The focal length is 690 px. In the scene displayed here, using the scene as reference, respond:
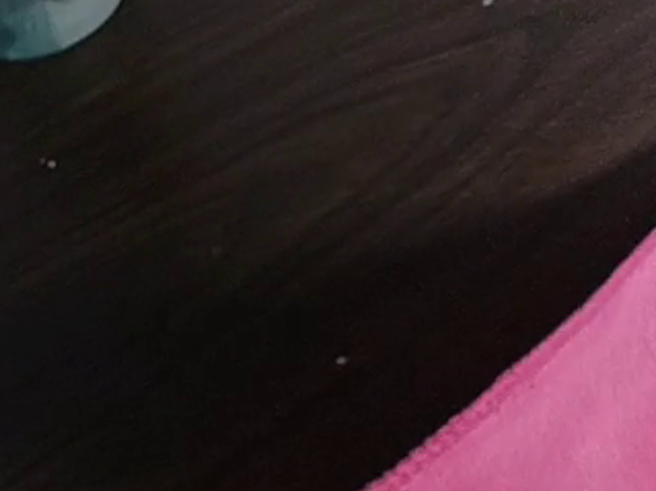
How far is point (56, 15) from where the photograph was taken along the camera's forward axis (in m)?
0.199

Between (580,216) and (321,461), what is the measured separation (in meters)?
0.117

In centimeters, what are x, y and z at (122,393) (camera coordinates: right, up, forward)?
(-5.9, -4.3, 19.0)

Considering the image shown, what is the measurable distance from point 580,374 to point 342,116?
111 millimetres

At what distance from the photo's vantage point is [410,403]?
0.199 meters

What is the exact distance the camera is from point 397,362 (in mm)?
203

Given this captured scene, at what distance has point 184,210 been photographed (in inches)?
8.20

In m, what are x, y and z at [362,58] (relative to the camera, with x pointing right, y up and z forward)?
(0.013, 0.064, 0.232)

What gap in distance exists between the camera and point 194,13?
0.755 ft

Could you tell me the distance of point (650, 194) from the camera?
9.10 inches

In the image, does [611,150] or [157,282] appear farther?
[611,150]

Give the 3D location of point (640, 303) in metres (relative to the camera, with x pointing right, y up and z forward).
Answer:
(0.088, -0.016, 0.181)

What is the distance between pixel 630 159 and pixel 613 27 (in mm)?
57

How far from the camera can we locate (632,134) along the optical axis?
0.238 m

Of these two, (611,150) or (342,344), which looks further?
(611,150)

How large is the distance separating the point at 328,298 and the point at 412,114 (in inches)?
2.74

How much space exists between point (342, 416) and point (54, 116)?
0.436 feet

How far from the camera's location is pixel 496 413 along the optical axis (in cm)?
16.7

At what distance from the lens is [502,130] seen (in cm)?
23.1

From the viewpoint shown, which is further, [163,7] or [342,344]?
[163,7]
